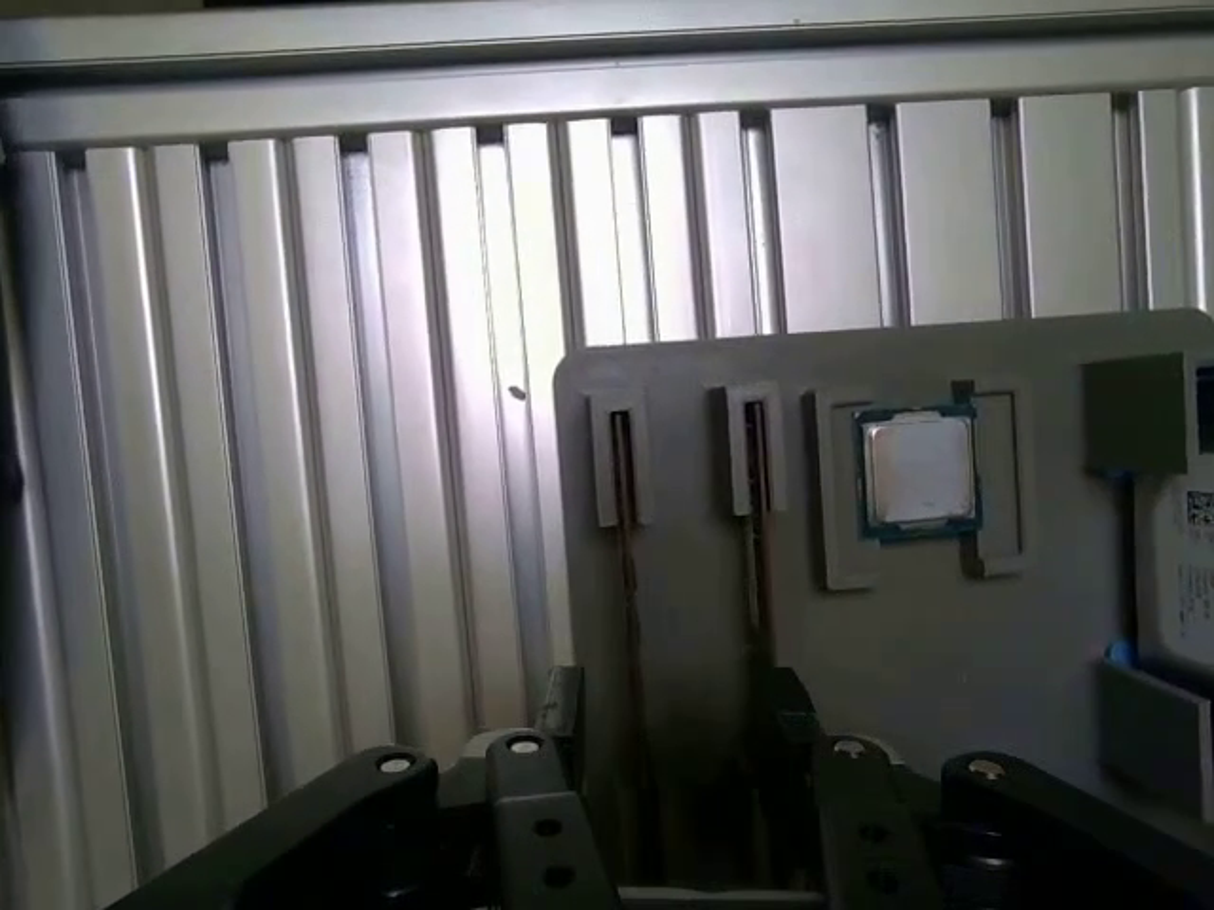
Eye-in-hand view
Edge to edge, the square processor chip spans 3.4 cm.
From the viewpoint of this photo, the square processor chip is 21.3 cm away.
